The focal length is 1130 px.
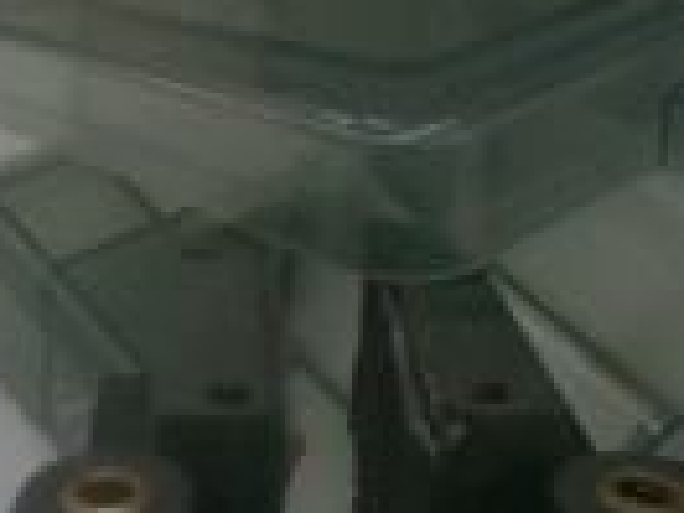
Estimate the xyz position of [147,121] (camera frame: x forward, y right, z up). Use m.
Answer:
(0.100, -0.018, 0.012)

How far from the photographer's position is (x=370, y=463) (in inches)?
3.57

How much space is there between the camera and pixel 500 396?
8.0 centimetres

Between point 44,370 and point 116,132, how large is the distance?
62 mm

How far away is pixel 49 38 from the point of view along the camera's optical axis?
11.4 centimetres

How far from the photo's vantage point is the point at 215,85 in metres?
0.094

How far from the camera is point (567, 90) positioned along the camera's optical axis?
0.313ft

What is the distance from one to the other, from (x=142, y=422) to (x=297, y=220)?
0.021 metres

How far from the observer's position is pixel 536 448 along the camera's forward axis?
0.255 ft

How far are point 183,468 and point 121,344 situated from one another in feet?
0.209

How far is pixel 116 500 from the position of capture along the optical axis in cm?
6.7

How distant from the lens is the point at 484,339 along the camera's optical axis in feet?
0.280

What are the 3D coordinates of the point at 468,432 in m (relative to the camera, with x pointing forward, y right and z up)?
(0.077, 0.008, -0.012)

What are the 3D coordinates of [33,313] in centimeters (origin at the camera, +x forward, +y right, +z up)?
(14.4, -4.1, -0.7)

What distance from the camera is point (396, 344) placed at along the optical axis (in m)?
0.086
